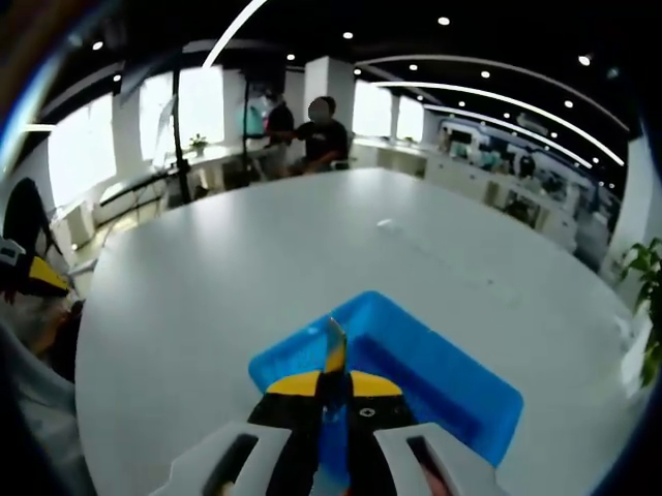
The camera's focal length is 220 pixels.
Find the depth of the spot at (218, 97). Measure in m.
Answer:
About 2.56 meters.
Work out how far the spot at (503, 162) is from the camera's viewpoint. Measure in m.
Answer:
About 3.21 meters.
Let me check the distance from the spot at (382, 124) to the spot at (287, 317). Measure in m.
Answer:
About 5.31 meters.
